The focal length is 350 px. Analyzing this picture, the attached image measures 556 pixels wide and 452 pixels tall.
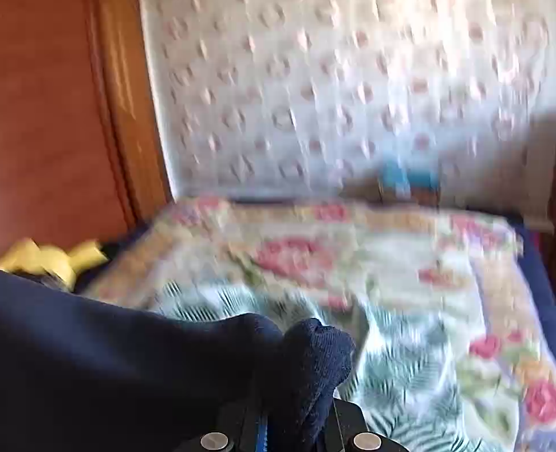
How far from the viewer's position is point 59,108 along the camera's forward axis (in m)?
1.02

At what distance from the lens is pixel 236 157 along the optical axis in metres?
2.19

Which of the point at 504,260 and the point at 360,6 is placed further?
the point at 360,6

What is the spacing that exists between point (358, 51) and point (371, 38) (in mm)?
101

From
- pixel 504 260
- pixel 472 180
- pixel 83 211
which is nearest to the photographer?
pixel 504 260

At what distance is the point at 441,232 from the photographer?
1.10 metres

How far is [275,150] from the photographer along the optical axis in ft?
6.84

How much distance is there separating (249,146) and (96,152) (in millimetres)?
1065

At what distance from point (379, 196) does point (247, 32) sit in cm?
122.2

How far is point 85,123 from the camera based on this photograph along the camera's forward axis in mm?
1149

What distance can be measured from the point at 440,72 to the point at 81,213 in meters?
1.76

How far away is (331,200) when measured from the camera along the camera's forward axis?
1415mm

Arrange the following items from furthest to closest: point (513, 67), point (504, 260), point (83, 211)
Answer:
1. point (513, 67)
2. point (83, 211)
3. point (504, 260)

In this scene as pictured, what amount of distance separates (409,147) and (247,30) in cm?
113.2

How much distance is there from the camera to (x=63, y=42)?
0.97 m

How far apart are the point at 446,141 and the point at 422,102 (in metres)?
0.24

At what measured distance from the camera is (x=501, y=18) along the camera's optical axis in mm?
1309

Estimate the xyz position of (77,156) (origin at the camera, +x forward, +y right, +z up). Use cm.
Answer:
(113.0, -73.1, 27.9)

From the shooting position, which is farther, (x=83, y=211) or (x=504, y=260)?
(x=83, y=211)

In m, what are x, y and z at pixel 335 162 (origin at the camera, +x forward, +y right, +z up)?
(1.993, 0.324, 0.367)

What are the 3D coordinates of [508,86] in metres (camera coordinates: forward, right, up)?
(1.436, 1.155, 0.773)

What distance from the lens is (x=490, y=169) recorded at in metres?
1.64

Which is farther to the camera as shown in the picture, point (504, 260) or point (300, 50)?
point (300, 50)
